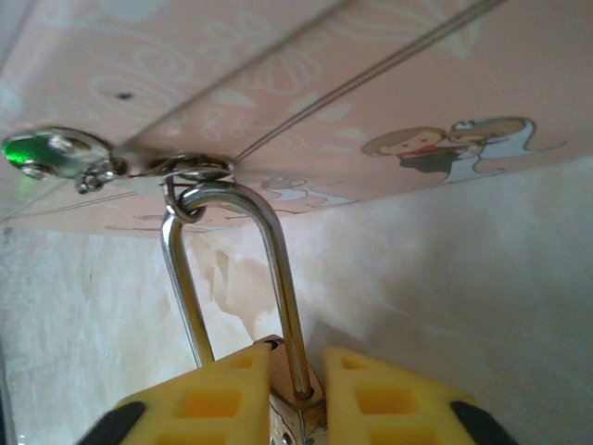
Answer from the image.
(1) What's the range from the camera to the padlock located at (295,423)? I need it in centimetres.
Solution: 8.8 centimetres
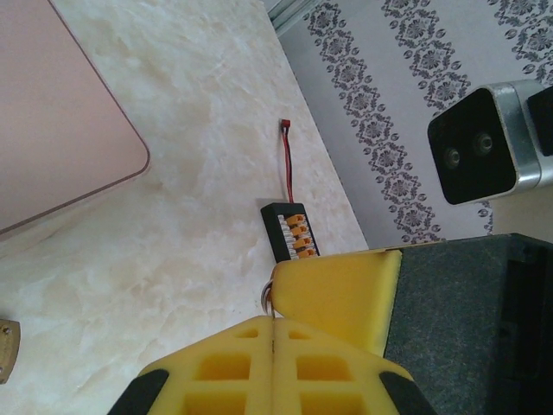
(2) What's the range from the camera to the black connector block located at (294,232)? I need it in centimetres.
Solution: 39.6 centimetres
